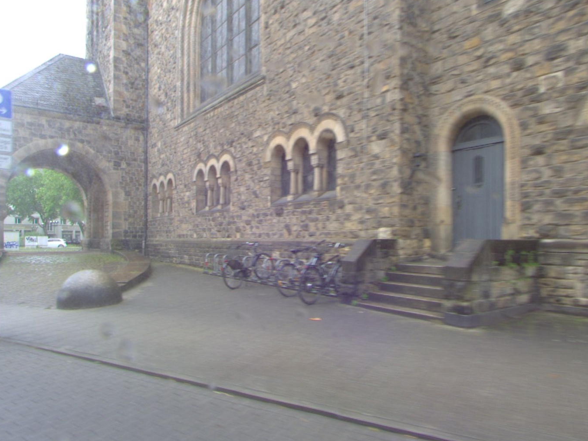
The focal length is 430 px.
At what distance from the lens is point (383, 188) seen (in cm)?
903

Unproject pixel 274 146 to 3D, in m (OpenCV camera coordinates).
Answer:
(-0.57, -2.07, 12.46)

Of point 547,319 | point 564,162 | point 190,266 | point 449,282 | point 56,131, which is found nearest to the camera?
point 449,282

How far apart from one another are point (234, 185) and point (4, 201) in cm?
1108

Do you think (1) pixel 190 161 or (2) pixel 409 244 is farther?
(1) pixel 190 161

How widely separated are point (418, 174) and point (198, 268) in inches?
381

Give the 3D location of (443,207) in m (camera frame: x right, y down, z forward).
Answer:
(3.17, -0.27, 9.24)

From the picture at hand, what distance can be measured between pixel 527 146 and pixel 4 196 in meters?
19.5

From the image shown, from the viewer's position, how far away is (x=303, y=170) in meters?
12.0

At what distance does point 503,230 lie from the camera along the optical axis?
27.3 feet

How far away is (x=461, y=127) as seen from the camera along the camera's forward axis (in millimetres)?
9188

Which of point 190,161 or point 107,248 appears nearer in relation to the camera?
point 190,161

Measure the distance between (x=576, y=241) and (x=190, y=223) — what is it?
13317mm

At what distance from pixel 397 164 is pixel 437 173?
1066 millimetres

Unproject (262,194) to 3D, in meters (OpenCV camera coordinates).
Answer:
(-0.97, -0.76, 12.91)

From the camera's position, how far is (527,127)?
25.7 ft

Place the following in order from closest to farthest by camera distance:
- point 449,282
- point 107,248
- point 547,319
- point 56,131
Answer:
point 449,282 < point 547,319 < point 56,131 < point 107,248

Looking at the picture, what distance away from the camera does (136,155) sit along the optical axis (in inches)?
842

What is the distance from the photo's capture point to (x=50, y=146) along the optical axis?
62.4 feet

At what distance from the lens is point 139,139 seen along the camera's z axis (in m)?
21.5

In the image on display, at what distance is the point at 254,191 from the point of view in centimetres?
1323

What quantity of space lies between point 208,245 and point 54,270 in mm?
5341

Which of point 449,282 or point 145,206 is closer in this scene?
point 449,282
